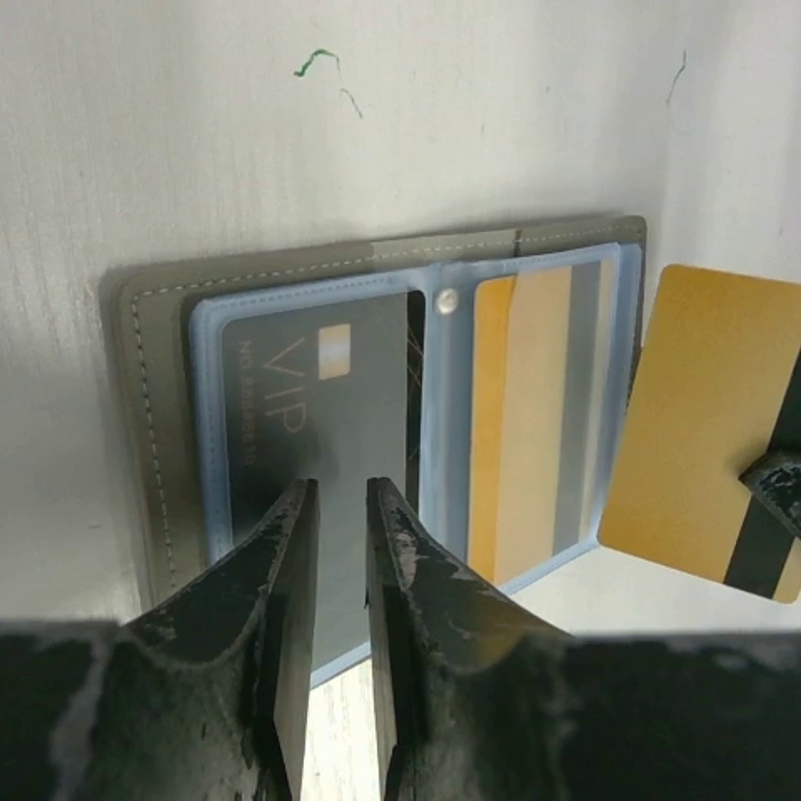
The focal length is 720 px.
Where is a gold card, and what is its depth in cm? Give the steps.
Pixel: (766, 351)
Opposite edges: (700, 575), (788, 283)
Size in pixels = √((788 − 700)² + (575 − 283)²) = 305 px
Real size ≈ 8.1 cm
Depth = focal length × real size / size in pixels = 720 × 8.1 / 305 = 19.1 cm
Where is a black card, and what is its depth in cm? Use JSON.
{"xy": [319, 371], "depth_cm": 14.6}
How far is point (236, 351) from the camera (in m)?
0.133
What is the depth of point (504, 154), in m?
0.176
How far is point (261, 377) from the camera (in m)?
0.138
